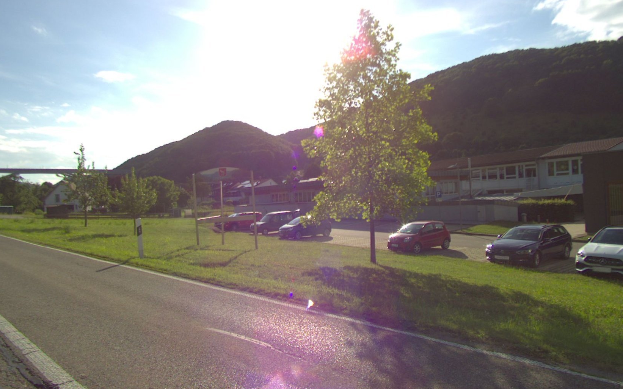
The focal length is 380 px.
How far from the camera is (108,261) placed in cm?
983

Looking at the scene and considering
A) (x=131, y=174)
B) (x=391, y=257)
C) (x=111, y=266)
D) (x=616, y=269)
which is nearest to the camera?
(x=111, y=266)

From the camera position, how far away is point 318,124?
517 inches

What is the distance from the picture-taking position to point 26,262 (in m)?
9.45

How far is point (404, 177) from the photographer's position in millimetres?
11695

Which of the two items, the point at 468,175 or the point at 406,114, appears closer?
the point at 406,114

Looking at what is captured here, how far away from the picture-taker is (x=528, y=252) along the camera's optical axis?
14975mm

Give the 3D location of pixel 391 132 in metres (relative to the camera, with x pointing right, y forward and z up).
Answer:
(2.73, 13.11, 2.05)

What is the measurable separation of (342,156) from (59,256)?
349 inches

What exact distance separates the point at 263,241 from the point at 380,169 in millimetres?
14735

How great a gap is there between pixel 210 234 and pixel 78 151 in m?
14.2

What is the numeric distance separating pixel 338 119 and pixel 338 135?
75 cm

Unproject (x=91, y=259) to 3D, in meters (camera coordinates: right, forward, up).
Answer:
(-6.10, 10.14, -1.76)

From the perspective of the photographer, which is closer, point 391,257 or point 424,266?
point 424,266

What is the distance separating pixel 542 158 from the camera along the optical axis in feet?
146

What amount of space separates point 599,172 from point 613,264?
47.0ft

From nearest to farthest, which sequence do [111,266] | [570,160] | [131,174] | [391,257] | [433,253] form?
1. [111,266]
2. [391,257]
3. [433,253]
4. [131,174]
5. [570,160]

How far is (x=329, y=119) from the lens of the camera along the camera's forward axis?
1132cm

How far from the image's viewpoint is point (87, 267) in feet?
28.4

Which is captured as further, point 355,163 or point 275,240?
point 275,240

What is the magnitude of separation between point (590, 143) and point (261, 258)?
4866cm

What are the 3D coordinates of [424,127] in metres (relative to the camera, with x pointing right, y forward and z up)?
(3.27, 11.17, 1.87)

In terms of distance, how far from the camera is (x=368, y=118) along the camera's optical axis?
1265 centimetres
